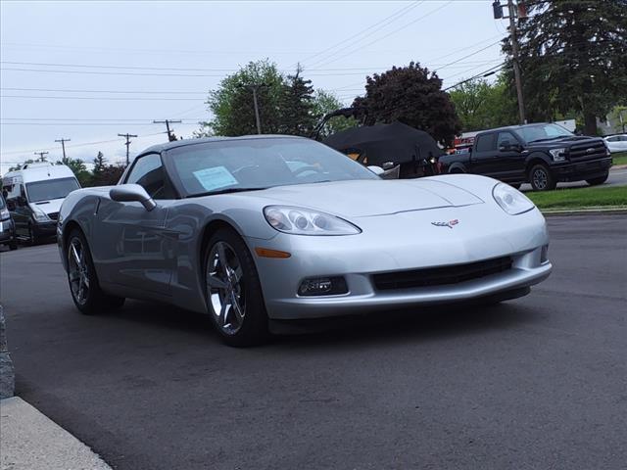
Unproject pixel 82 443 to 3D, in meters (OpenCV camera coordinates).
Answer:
(-0.97, 0.88, 3.29)

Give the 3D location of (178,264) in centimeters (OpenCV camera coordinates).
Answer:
(-89, 20, 512)

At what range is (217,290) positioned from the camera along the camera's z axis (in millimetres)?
4812

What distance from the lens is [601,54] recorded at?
53.4 m

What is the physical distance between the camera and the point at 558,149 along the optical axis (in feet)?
59.1

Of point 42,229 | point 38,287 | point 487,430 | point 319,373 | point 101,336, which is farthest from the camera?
point 42,229

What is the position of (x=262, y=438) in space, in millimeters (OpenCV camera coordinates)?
(-208, 824, 3160)

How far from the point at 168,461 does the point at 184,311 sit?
3467 mm

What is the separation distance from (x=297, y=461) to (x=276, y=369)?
131cm

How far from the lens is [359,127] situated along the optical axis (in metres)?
22.4

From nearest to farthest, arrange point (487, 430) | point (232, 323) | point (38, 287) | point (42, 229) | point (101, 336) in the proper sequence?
point (487, 430), point (232, 323), point (101, 336), point (38, 287), point (42, 229)

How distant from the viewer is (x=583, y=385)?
3430 mm

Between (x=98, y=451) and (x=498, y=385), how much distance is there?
175 cm

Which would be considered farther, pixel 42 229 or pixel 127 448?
pixel 42 229

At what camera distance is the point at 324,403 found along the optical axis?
351cm

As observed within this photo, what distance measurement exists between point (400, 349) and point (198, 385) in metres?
1.12

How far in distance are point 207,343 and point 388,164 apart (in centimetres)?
263

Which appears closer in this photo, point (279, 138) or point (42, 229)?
point (279, 138)

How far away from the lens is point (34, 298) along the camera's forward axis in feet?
28.2

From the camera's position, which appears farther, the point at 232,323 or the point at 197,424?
the point at 232,323

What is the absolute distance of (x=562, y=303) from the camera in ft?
17.4

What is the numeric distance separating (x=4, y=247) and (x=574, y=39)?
42310 millimetres

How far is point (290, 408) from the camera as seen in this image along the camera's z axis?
138 inches
